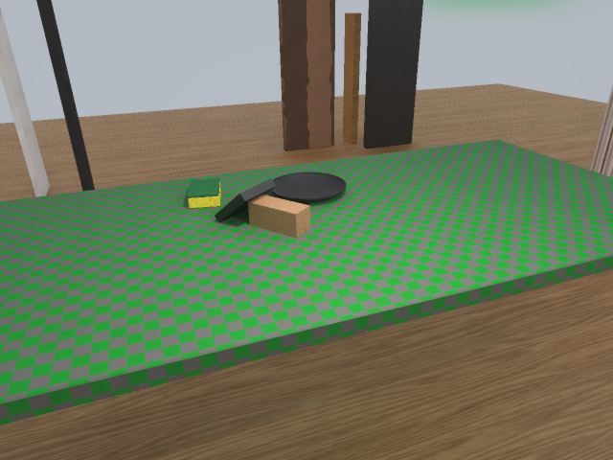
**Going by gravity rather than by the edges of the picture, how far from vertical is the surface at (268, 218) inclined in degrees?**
Around 0 degrees

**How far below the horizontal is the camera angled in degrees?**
Around 26 degrees

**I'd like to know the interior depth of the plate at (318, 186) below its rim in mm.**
Around 16 mm

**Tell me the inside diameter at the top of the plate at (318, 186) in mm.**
Around 157 mm

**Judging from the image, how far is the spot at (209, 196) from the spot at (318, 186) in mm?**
Around 237 mm

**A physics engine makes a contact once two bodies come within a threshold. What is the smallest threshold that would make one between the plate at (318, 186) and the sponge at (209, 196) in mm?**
Around 99 mm

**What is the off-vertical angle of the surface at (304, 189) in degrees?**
Around 90 degrees

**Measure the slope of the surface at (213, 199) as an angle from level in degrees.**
Around 88 degrees

